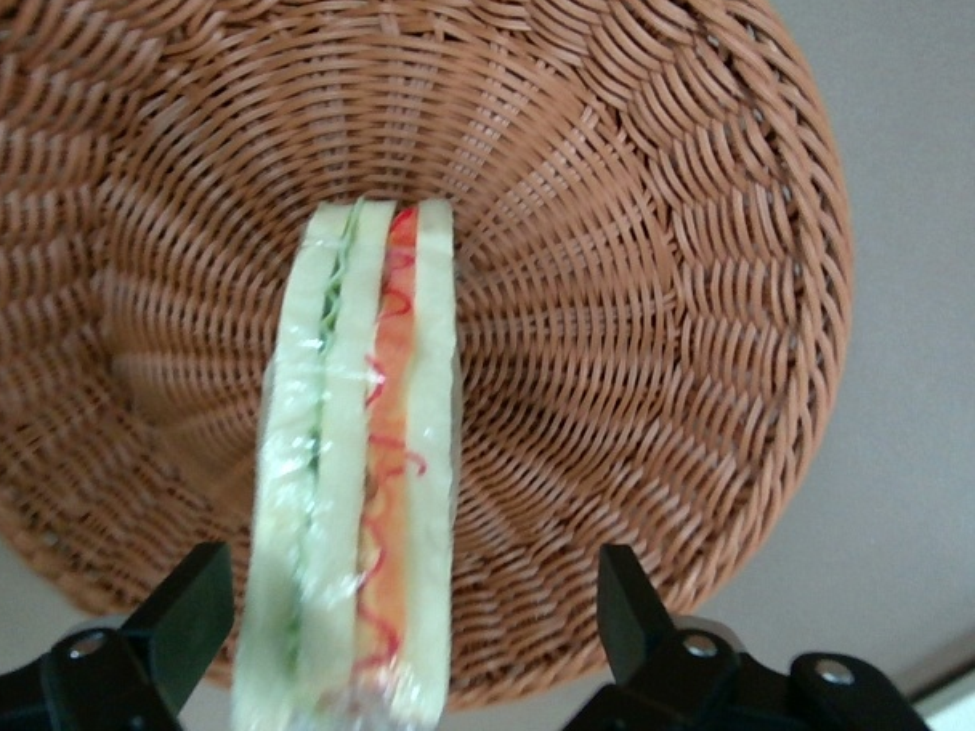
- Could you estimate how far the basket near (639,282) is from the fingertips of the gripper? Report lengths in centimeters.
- 12.5 centimeters from the fingertips.
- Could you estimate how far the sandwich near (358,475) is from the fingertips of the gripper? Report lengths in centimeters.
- 2.7 centimeters from the fingertips.
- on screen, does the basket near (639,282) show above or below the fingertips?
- The basket near (639,282) appears above the fingertips in the frame.
